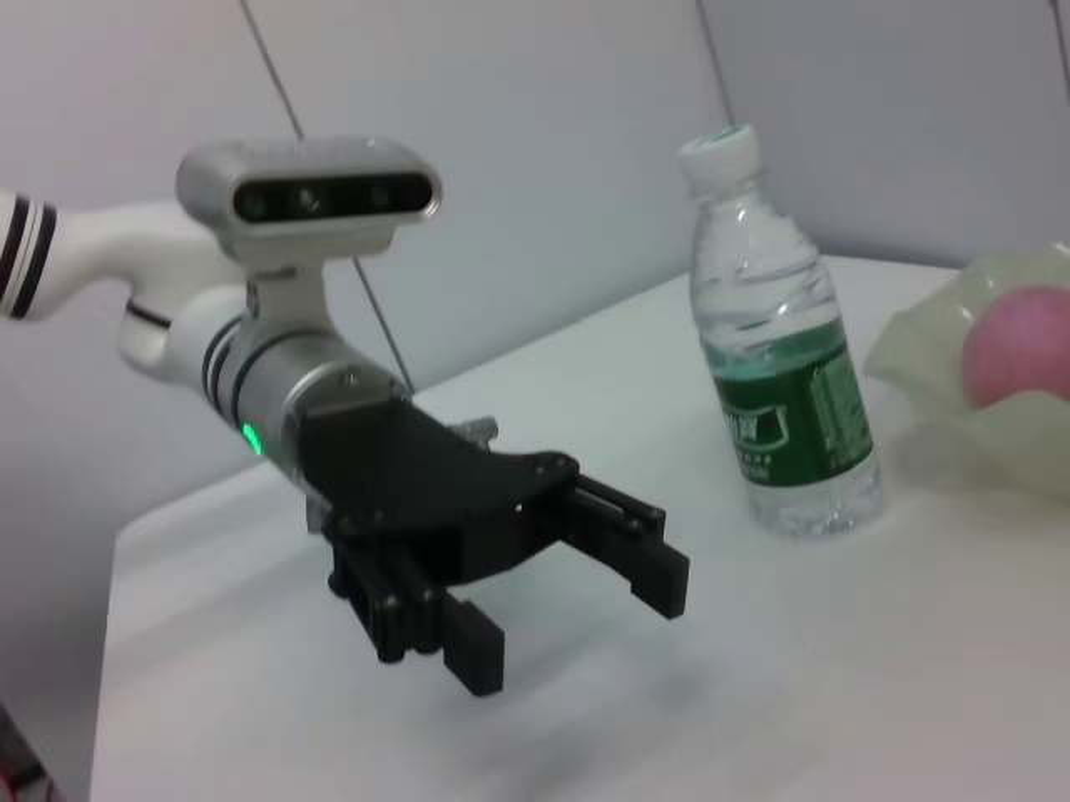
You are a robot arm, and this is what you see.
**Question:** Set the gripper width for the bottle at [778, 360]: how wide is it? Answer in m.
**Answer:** Looks like 0.056 m.

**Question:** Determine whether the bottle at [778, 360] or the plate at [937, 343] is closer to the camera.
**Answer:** Going with the bottle.

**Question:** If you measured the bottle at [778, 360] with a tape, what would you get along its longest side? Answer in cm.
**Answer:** It comes to about 17.4 cm.

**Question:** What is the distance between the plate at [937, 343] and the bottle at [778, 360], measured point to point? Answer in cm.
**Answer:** They're about 12.6 cm apart.

